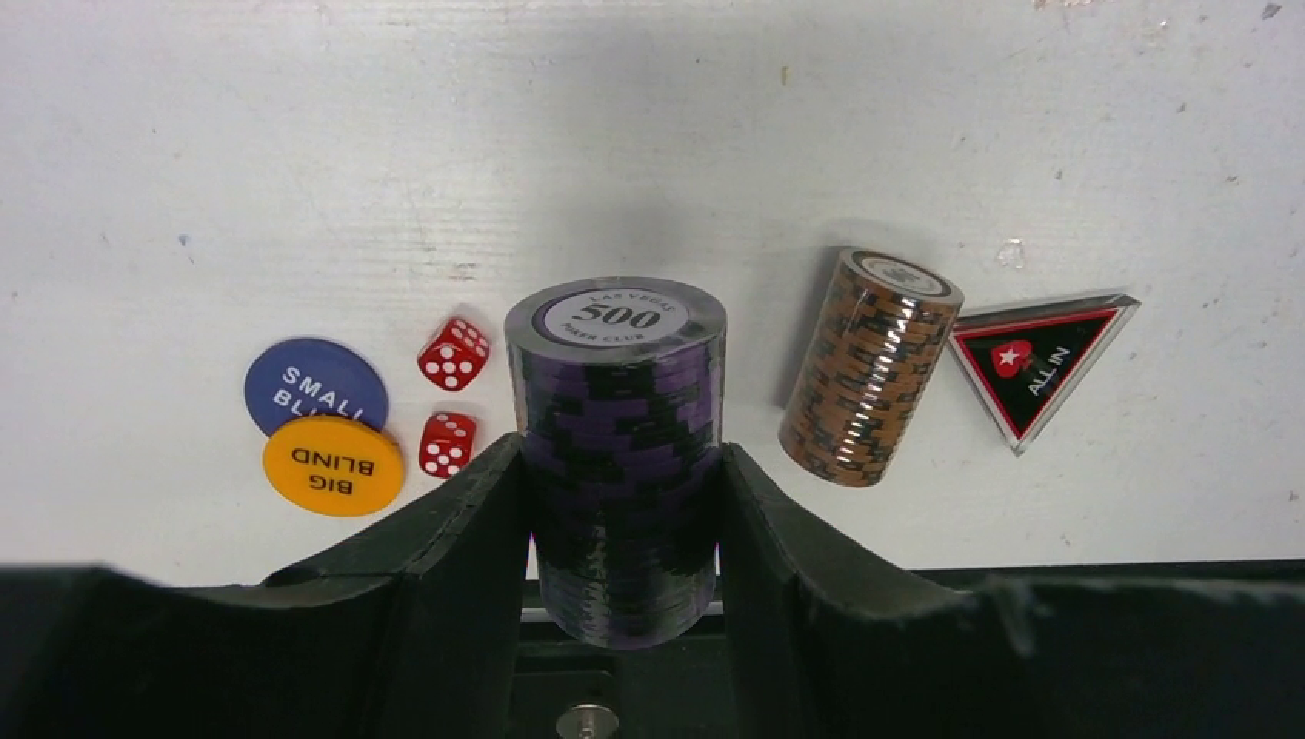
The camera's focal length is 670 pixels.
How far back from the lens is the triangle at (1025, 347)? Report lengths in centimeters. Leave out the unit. 23.6
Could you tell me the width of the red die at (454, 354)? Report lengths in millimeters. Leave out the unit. 23
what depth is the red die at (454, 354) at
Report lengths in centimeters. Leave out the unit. 21.7
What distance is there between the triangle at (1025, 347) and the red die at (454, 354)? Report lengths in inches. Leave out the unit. 7.8
